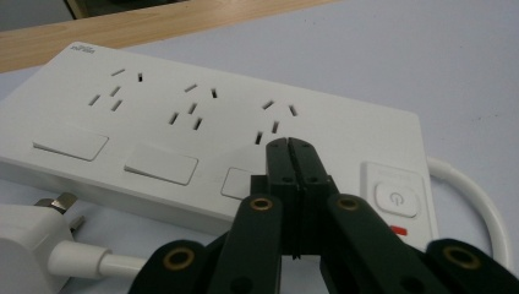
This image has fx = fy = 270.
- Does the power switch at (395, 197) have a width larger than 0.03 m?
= Nope
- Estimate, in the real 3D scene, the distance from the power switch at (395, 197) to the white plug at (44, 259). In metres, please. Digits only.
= 0.135
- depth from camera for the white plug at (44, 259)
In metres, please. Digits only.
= 0.090
